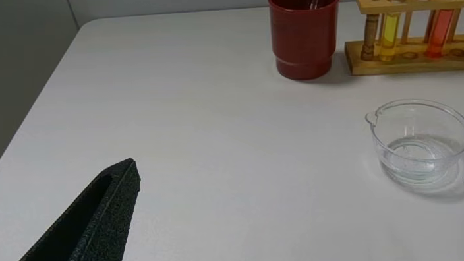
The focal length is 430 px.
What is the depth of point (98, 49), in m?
0.606
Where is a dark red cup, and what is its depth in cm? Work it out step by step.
Location: (301, 25)
Opposite edges: (271, 30), (335, 30)
Apparent size = 335 - 271 = 64 px
Physical size: about 7.4 cm
Depth = focal length * physical size / apparent size = 430 * 7.4 / 64 = 49.7 cm
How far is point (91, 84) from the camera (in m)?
0.539
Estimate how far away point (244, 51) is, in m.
0.577
